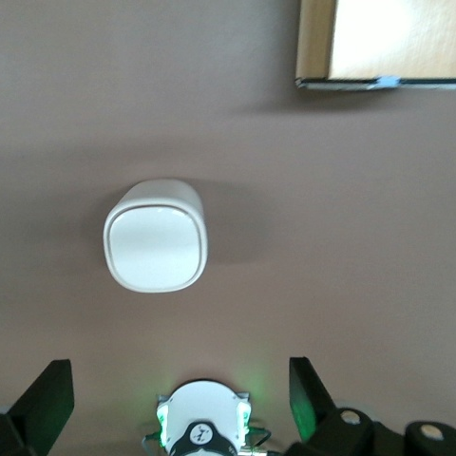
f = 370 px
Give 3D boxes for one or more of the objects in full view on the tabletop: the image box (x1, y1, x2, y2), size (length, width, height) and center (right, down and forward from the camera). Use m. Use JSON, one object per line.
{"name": "white plastic container", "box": [104, 180, 207, 293], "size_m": [0.132, 0.128, 0.139], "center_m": [-0.097, 0.000, 0.532]}

